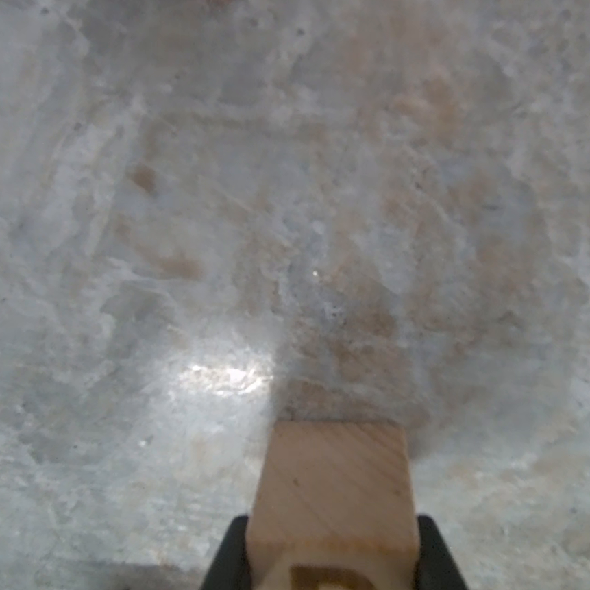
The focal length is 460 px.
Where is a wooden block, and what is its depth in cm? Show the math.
Location: (332, 522)
Endpoints: (246, 538), (418, 544)
Size in pixels = √((418 − 246)² + (544 − 538)²) = 172 px
True size ≈ 3.0 cm
Distance from the camera = focal length × true size ÷ size in pixels = 460 × 3.0 ÷ 172 = 8.0 cm
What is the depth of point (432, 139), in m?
0.084
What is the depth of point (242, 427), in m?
0.108
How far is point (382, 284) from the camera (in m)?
0.094
